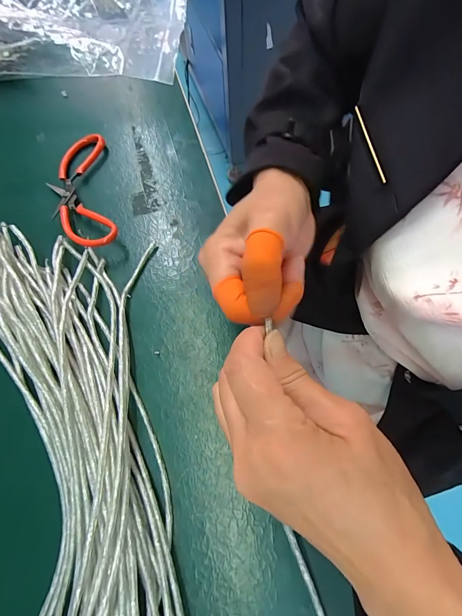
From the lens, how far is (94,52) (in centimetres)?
35.3

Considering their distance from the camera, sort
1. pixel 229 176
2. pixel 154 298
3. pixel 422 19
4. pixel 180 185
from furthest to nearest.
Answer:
pixel 229 176 → pixel 180 185 → pixel 154 298 → pixel 422 19

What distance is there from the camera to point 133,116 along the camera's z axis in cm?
37.4

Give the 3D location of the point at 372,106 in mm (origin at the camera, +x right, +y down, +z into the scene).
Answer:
(90, -128, 201)

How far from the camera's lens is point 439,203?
179 millimetres

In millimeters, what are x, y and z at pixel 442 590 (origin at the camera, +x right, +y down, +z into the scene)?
(81, 108, 121)

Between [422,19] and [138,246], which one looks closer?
[422,19]

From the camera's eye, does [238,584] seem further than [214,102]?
No

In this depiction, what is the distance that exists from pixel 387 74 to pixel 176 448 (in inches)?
11.74

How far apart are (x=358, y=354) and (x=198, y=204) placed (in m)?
0.253

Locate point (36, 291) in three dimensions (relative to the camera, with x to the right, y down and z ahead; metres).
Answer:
(-0.179, -0.015, 0.291)

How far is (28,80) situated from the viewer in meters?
0.390

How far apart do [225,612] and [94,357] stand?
0.208 metres

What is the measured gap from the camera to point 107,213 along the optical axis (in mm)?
333

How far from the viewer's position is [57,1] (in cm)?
39.1

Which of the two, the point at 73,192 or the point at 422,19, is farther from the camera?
the point at 73,192

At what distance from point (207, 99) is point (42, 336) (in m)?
1.301

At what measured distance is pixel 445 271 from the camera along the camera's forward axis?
19.1cm

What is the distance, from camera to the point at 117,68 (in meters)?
0.348

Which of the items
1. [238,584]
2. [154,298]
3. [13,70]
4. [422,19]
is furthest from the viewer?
[13,70]

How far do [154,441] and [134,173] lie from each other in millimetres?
273

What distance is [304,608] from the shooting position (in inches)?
8.73

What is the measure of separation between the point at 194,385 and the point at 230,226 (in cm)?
14.5
